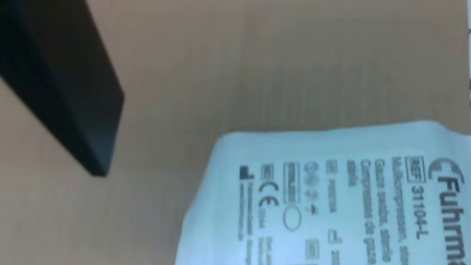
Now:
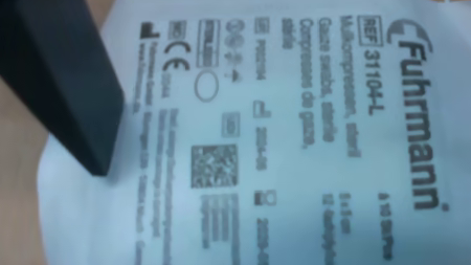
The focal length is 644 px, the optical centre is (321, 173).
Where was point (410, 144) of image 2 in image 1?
[449, 261]
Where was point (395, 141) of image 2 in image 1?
[437, 260]
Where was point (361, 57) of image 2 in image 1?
[409, 191]
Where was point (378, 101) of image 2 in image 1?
[423, 227]
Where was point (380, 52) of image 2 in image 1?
[423, 187]
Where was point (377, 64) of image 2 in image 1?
[421, 197]
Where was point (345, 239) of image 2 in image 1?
out of view
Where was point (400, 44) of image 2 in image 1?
[439, 179]
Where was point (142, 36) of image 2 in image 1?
[241, 177]
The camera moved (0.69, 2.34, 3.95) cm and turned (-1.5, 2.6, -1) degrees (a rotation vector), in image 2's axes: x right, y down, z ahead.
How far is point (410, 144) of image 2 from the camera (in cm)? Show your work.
In image 1: (449, 261)
Lens distortion: small
Without the rotation = (449, 261) rotated by (1.5, -2.6, 1) degrees = (417, 245)
Disparity in y = 245 - 144 = 101 px
Pixels from centre = 245 - 173 = 72 px
Depth = (focal length * move down - pixels from centre * move ahead) / disparity = (644 * 2.34 - 72 * 3.95) / 101 = (1506.96 - 284.4) / 101 = 1222.56 / 101 = 12.1 cm
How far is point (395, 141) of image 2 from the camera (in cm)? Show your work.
In image 1: (437, 260)
Lens distortion: small
Without the rotation = (437, 260) rotated by (1.5, -2.6, 1) degrees = (405, 244)
Disparity in y = 244 - 141 = 103 px
Pixels from centre = 244 - 173 = 71 px
Depth = (focal length * move down - pixels from centre * move ahead) / disparity = (644 * 2.34 - 71 * 3.95) / 103 = (1506.96 - 280.45) / 103 = 1226.51 / 103 = 11.9 cm
